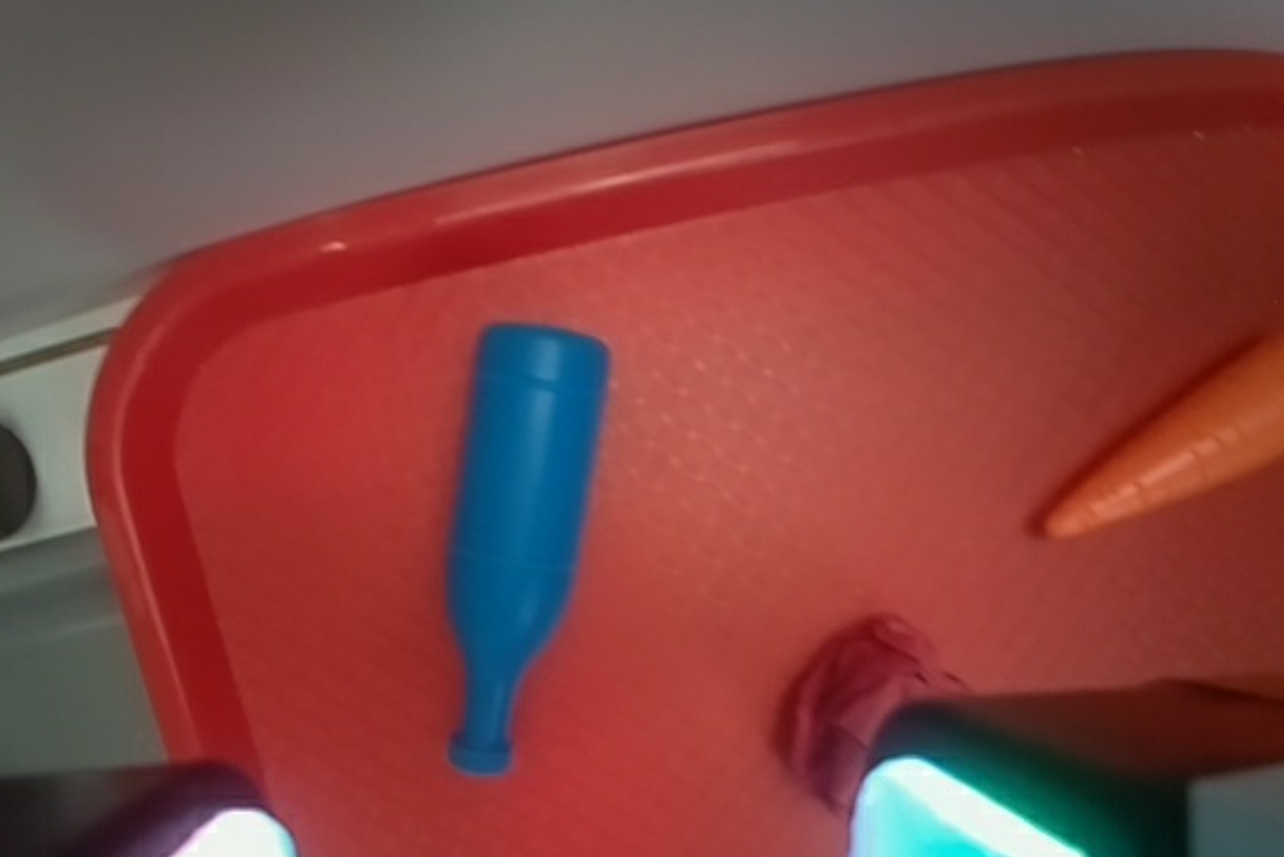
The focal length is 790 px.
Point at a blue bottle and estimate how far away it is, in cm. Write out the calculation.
Pixel: (540, 378)
Edges: (484, 775), (548, 329)
Size in the image = √((548 - 484)² + (775 - 329)²) = 451 px
Physical size ≈ 11.4 cm
Depth = focal length · physical size / size in the image = 790 · 11.4 / 451 = 20.0 cm
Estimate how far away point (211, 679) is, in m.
0.213
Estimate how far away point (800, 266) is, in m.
0.205
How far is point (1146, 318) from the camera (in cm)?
20.7
